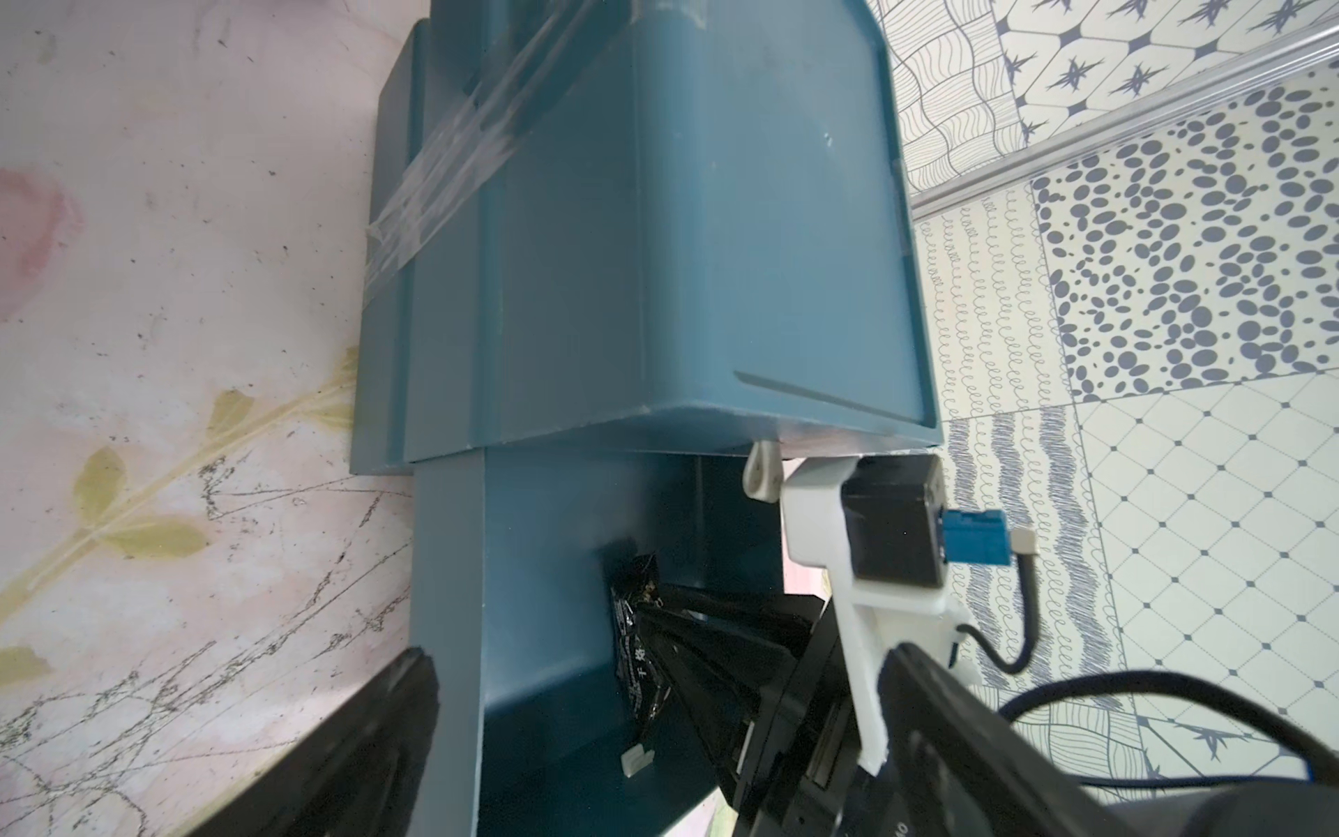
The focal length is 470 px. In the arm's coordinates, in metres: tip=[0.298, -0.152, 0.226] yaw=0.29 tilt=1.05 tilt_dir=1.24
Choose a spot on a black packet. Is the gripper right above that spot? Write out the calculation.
Black packet: at (632, 660)
Going straight down, the gripper lands at: (362, 613)
Offset right in the picture ~ 0.126 m
Offset up in the picture ~ -0.027 m
Picture right, in the arm's axes = (cos(yaw), sin(yaw)) = (cos(0.29), sin(0.29)) = (0.958, 0.286)
Picture up, in the arm's axes = (-sin(yaw), cos(yaw)) = (-0.286, 0.958)
Move = offset right * picture right + offset up * picture up = 0.126 * (0.958, 0.286) + (-0.027) * (-0.286, 0.958) = (0.128, 0.010) m
New position = tip + move = (0.298, -0.152) + (0.128, 0.010) = (0.426, -0.142) m
Distance to move = sqrt(0.128**2 + 0.010**2) = 0.128 m
Lined up (within 0.02 m)? 0.128 >= 0.02, so no
